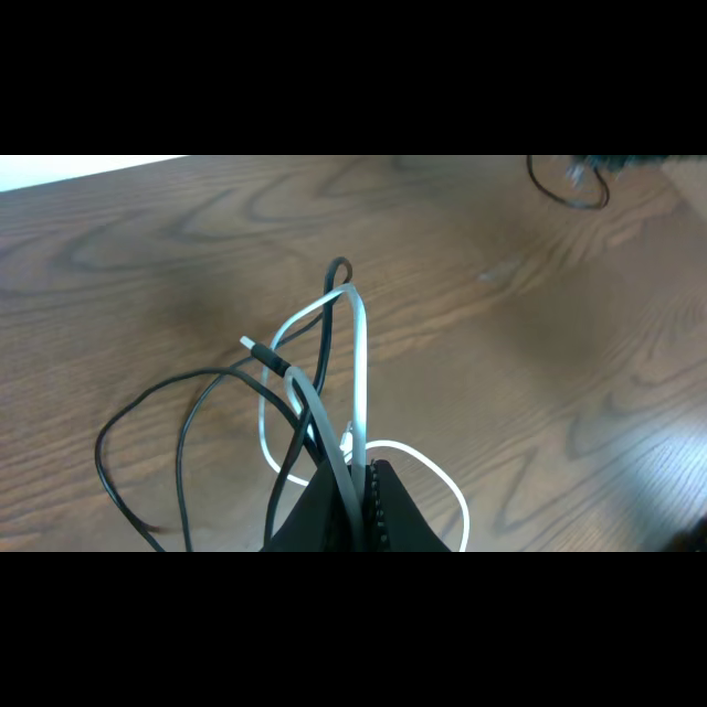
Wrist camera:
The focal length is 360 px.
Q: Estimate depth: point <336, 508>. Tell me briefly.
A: I'd estimate 0.076 m.
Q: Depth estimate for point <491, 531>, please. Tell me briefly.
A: Roughly 0.398 m from the viewpoint.
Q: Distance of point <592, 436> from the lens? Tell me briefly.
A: About 0.470 m from the camera.
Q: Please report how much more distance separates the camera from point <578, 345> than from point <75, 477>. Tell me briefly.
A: By about 0.193 m.
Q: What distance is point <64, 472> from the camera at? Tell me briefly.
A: Close to 0.319 m.
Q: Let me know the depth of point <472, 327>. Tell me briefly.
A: Close to 0.477 m.
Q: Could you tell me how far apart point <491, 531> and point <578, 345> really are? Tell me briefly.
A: Approximately 0.294 m.
